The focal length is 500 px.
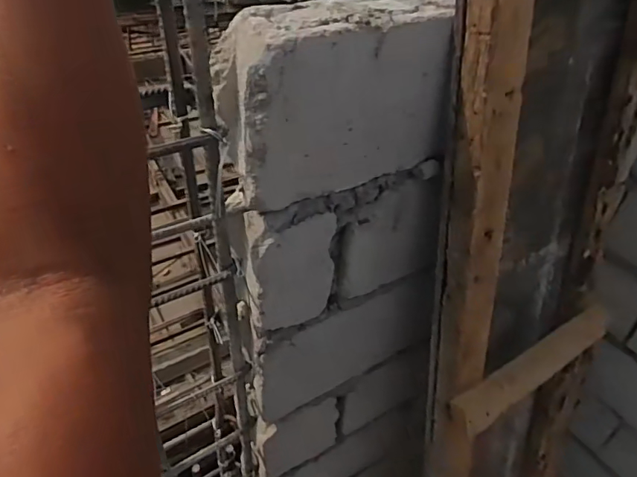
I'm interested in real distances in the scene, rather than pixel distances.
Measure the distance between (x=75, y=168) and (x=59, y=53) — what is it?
0.051 meters

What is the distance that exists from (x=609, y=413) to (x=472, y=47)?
45.74 inches

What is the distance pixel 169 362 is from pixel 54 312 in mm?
707

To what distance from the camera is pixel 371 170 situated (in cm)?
64.1

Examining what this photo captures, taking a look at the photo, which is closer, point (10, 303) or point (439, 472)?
point (10, 303)

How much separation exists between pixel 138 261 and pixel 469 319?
0.583 meters

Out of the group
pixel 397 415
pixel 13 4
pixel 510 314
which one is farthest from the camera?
pixel 397 415

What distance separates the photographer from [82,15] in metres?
0.225

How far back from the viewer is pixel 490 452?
1.129 meters

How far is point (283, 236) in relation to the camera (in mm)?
611

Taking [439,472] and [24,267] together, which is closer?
[24,267]

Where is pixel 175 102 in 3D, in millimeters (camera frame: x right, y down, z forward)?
(-149, -142, 517)

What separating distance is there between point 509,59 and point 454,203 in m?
0.188

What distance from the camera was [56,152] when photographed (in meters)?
0.220

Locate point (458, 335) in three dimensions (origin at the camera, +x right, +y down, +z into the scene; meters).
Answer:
(0.212, 0.148, 0.756)

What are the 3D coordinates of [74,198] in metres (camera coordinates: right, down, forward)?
(-0.112, -0.018, 0.226)

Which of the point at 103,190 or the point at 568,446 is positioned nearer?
the point at 103,190

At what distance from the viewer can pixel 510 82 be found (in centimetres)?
57.8

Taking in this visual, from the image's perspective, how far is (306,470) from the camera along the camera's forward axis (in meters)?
1.012

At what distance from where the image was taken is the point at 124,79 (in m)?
0.247

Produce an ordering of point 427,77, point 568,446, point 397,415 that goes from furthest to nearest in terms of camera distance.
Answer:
point 568,446 → point 397,415 → point 427,77

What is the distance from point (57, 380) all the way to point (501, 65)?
0.540m

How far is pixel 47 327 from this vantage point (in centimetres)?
20.5
